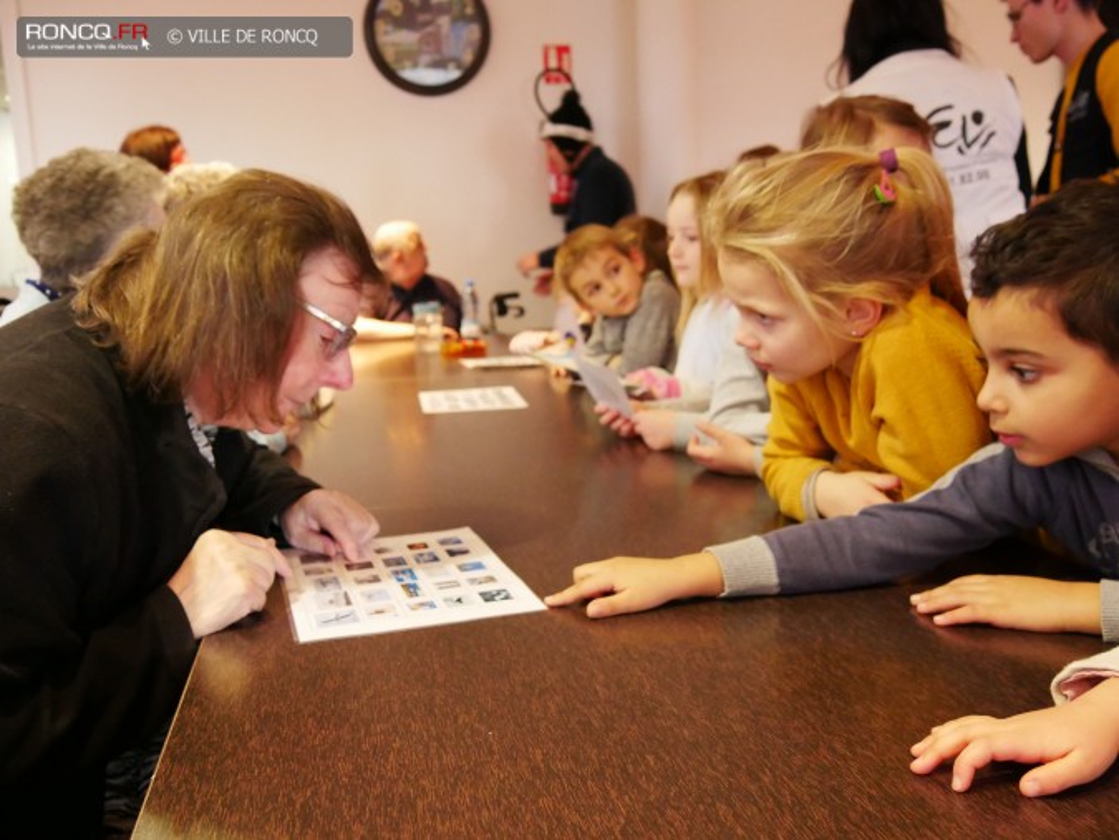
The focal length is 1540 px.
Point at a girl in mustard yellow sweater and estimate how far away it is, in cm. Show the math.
Position in the image: (852, 323)
Endpoints: (819, 151), (886, 499)
Span in the image = sqrt((886 - 819)^2 + (499 - 151)^2) = 354 px
Real span ≈ 45.0 cm
Distance = focal length * real span / span in the image = 1540 * 45.0 / 354 = 195.8 cm
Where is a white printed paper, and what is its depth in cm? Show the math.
Position in the image: (403, 588)
Endpoints: (287, 598), (519, 579)
Span in the image = sqrt((519 - 287)^2 + (598 - 579)^2) = 233 px
Real span ≈ 26.8 cm
Distance = focal length * real span / span in the image = 1540 * 26.8 / 233 = 177.1 cm
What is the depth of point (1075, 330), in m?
1.60
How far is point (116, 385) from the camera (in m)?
1.73
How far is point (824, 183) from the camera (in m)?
1.94
